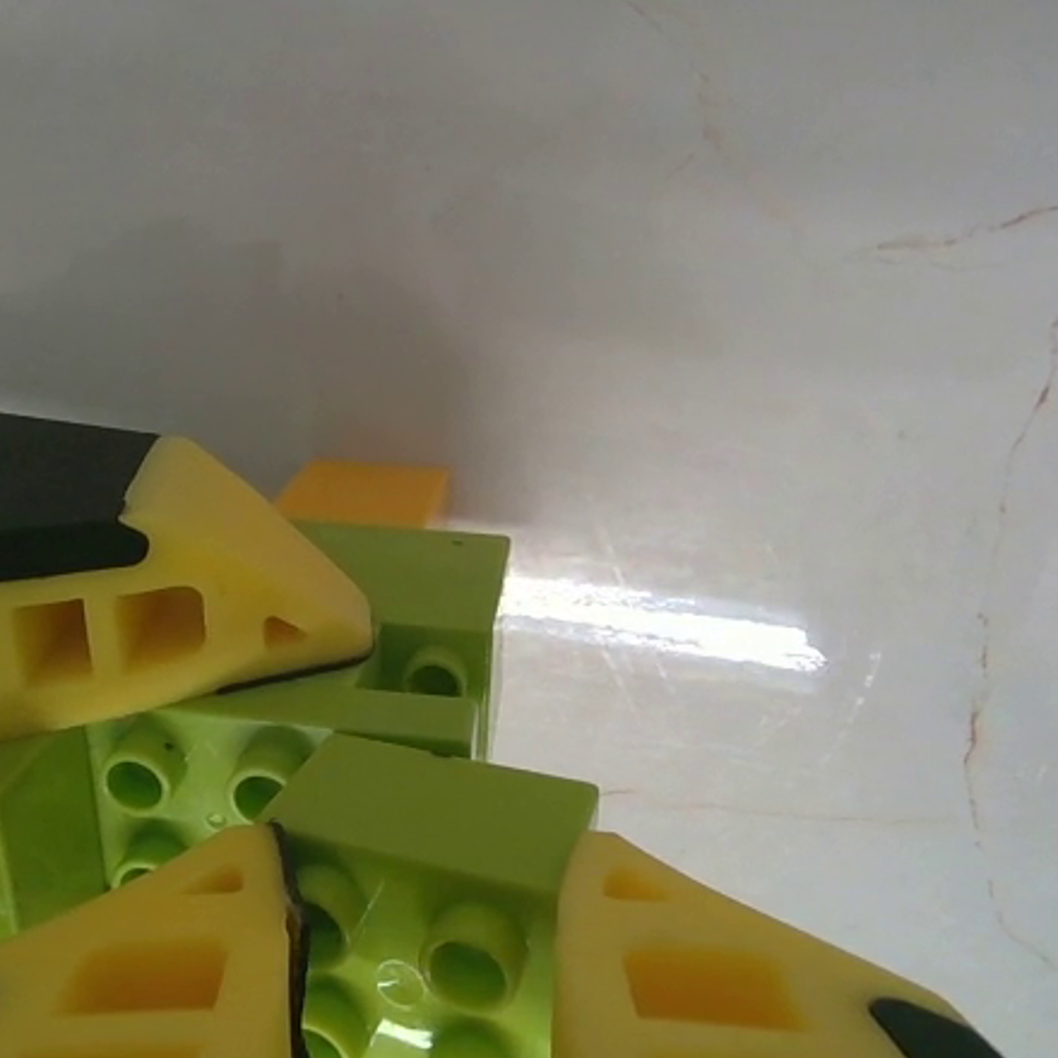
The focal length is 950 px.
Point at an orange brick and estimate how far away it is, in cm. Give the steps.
Location: (364, 491)
Edges: (285, 488), (448, 499)
Size in pixels = √((448 - 285)² + (499 - 488)²) = 163 px
True size ≈ 3.3 cm
Distance = focal length · true size / size in pixels = 950 · 3.3 / 163 = 19.2 cm
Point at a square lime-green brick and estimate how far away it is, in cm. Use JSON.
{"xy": [453, 874], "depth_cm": 8.3}
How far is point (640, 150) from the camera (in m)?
0.178
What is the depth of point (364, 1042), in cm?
8.9
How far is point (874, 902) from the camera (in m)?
0.232
